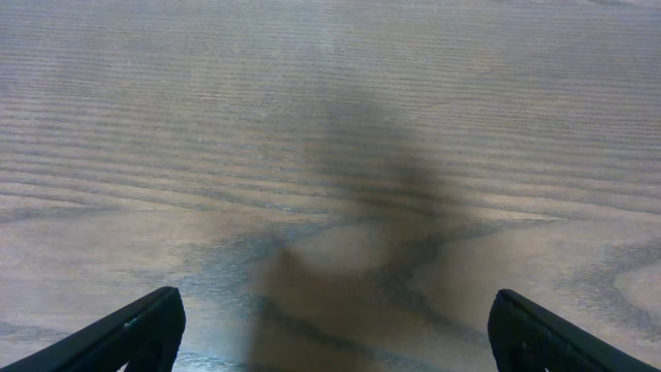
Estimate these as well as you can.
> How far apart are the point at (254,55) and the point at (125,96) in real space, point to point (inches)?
3.5
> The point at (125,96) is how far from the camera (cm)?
22.0
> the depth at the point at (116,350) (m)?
0.068
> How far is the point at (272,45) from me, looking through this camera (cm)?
23.9
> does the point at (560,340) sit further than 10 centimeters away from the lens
No.
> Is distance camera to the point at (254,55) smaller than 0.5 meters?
Yes.
